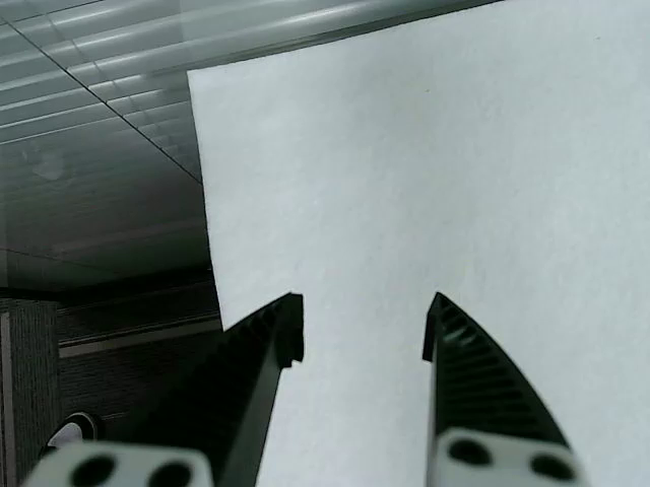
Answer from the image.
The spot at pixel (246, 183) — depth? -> Around 26.6 cm.
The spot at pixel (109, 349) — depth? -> Around 104.3 cm.
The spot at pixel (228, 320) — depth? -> Around 25.4 cm.
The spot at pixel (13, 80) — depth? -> Around 30.1 cm.
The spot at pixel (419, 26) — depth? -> Around 27.2 cm.
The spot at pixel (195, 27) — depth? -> Around 28.7 cm.
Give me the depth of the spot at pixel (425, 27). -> Around 27.2 cm.
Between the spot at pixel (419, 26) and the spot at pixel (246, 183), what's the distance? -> Around 13.8 cm.
